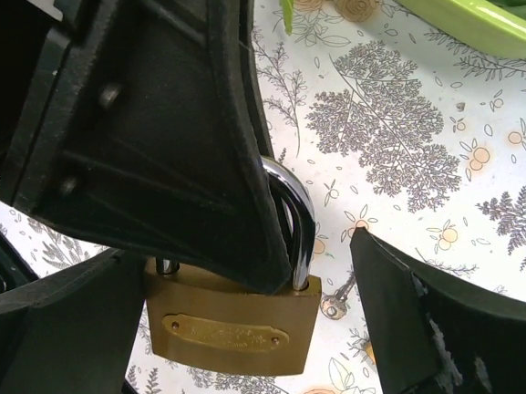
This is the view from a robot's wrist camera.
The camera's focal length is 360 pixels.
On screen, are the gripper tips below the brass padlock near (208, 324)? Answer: no
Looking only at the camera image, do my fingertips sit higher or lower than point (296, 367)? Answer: higher
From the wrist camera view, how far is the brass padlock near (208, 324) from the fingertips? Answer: about 37 mm
